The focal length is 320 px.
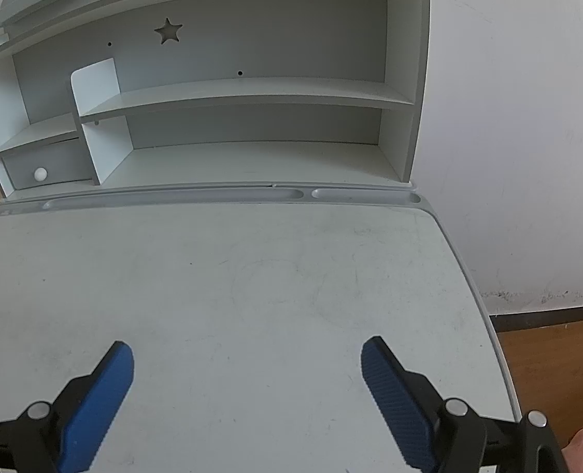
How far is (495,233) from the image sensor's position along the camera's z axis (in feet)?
2.48

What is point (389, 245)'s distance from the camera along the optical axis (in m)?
0.34

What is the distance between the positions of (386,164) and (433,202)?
0.889 ft

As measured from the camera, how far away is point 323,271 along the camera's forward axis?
12.15 inches

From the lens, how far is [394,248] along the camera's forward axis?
0.34 metres

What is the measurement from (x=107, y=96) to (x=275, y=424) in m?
0.55

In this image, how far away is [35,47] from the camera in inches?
15.58

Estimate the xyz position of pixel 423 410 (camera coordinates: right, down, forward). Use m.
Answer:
(0.036, 0.044, 0.069)

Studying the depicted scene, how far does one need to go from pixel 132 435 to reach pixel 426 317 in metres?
0.26

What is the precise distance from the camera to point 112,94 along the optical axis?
1.523 feet

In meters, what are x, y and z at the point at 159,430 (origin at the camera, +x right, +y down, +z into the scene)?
(-0.089, 0.135, 0.177)

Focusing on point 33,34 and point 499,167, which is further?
point 499,167

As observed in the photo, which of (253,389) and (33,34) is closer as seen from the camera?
(253,389)

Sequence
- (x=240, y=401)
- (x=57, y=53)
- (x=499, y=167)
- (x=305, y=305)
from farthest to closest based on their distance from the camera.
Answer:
1. (x=499, y=167)
2. (x=57, y=53)
3. (x=305, y=305)
4. (x=240, y=401)

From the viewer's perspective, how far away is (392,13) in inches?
15.73

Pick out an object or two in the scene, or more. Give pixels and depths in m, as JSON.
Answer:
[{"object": "desk", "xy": [221, 283], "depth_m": 0.292}]

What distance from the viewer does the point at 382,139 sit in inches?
21.31

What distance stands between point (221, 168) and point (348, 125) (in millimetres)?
246
